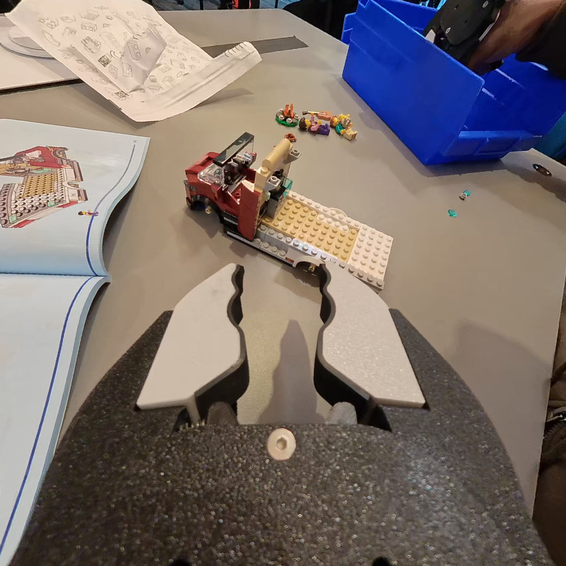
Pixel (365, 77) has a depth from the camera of 396 mm.
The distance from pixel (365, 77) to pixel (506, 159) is 281 mm.
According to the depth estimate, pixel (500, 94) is 393 mm from the camera.
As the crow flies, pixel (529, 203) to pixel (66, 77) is 626 mm.
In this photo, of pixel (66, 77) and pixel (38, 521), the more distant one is pixel (66, 77).
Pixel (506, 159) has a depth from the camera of 412 mm.
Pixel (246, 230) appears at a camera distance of 197 mm.
